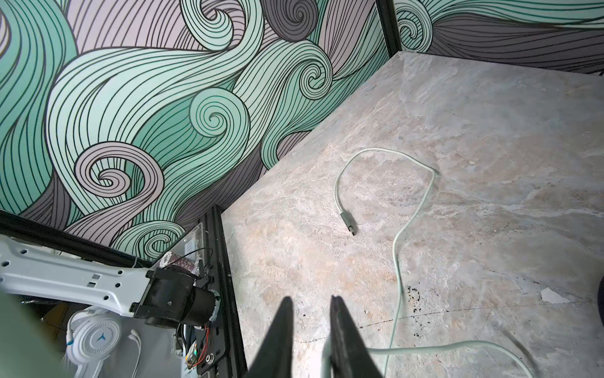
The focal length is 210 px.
In terms of distance to the camera, between the plug at (348, 224) and the spot at (111, 87) the larger belongs to the spot at (111, 87).
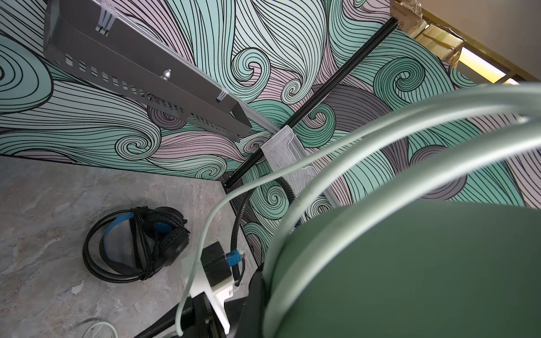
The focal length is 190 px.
In terms of distance to the camera, between the spot at (247, 220) and the black headset at (137, 243) the larger belongs to the spot at (247, 220).
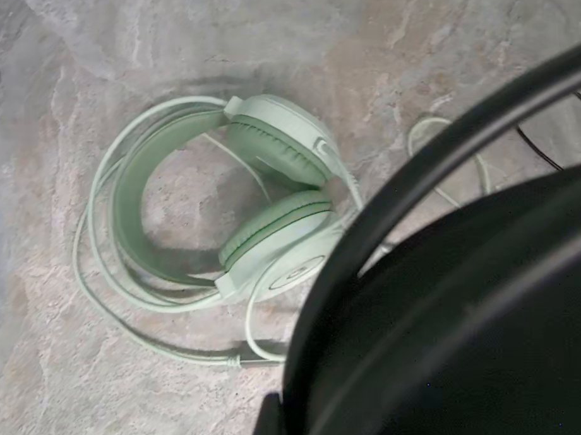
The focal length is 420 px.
In terms of distance to the camera, between the mint-green headphones at (259, 188) and the spot at (571, 65) the larger belongs to the mint-green headphones at (259, 188).
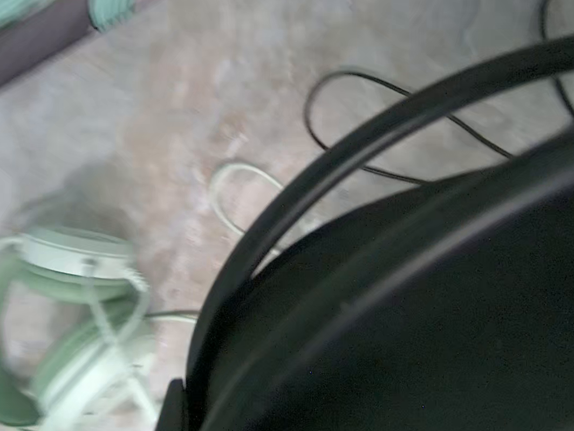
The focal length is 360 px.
In terms of distance to the camera, between the spot at (108, 360) and the spot at (536, 37) the larger belongs to the spot at (536, 37).
